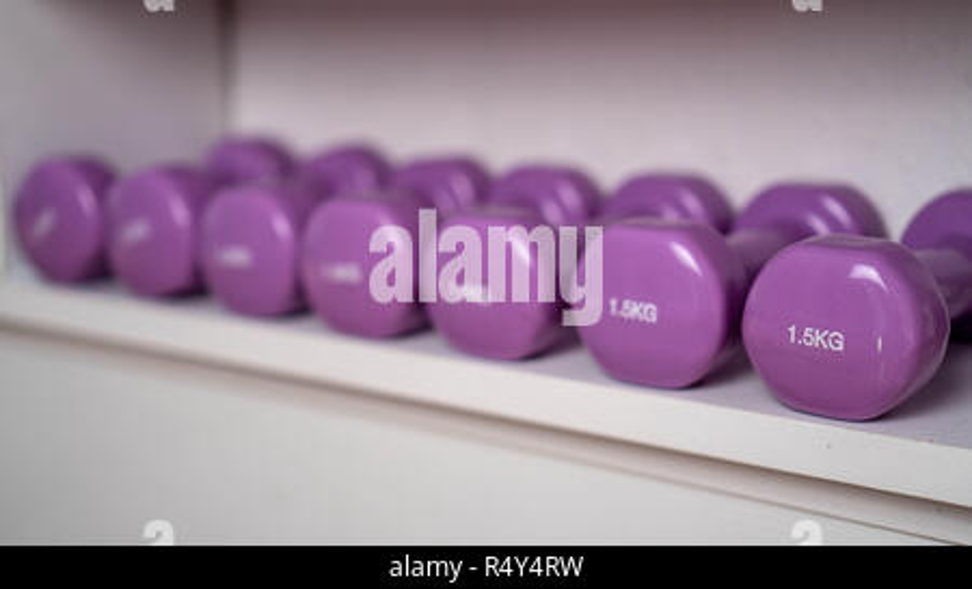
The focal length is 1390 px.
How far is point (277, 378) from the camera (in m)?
0.71
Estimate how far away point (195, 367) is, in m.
0.74
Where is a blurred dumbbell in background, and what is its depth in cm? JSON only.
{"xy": [700, 281], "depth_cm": 59.6}
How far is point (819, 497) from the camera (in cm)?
58.8
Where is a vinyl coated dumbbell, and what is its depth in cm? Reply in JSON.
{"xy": [523, 259], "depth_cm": 63.6}
